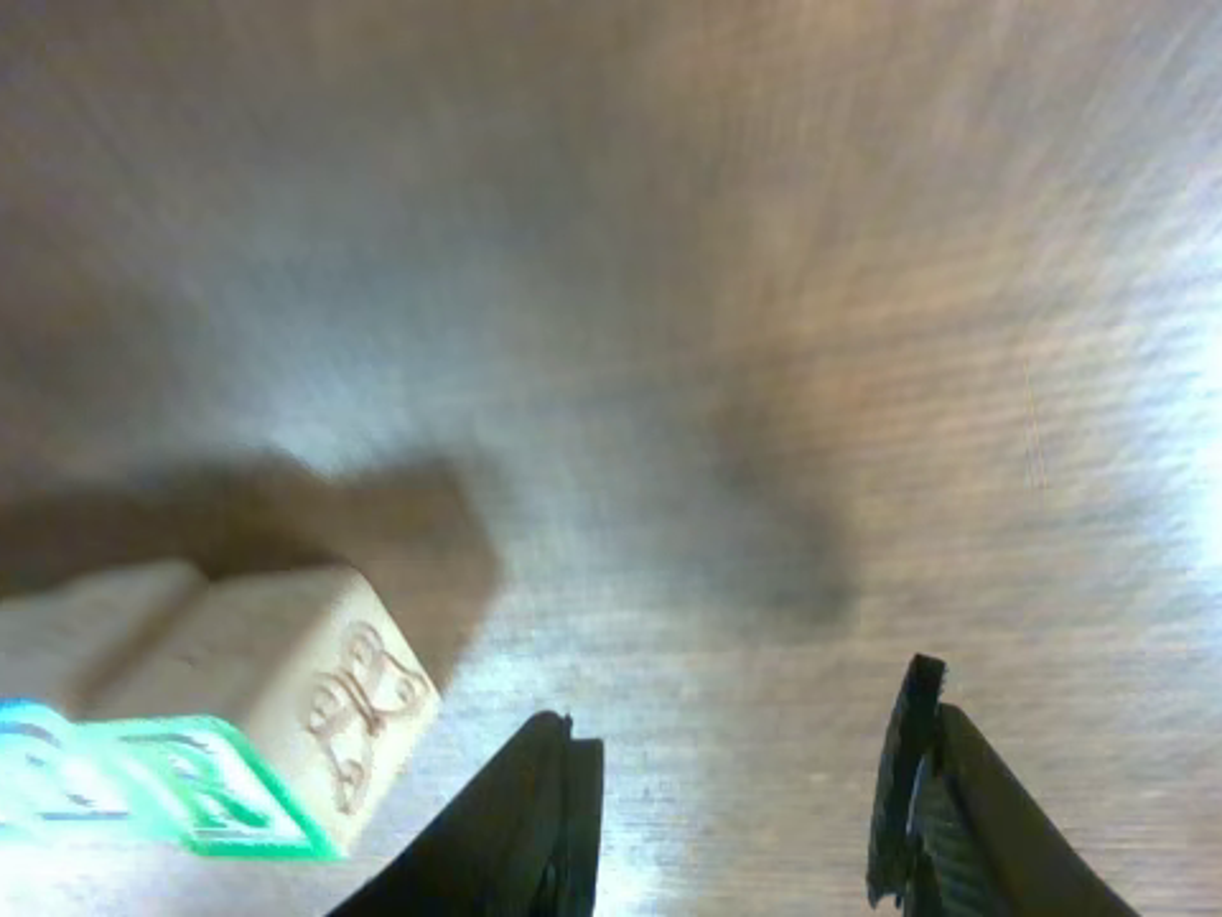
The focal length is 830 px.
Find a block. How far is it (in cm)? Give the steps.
Pixel: (286, 661)
Edge pixels: (182, 622), (413, 746)
Size in pixels = √((413 − 182)² + (746 − 622)²) = 262 px
Real size ≈ 3.8 cm
Distance = focal length × real size ÷ size in pixels = 830 × 3.8 ÷ 262 = 12.0 cm
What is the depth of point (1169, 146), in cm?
7.2
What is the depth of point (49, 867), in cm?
20.9
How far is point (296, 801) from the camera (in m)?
0.106
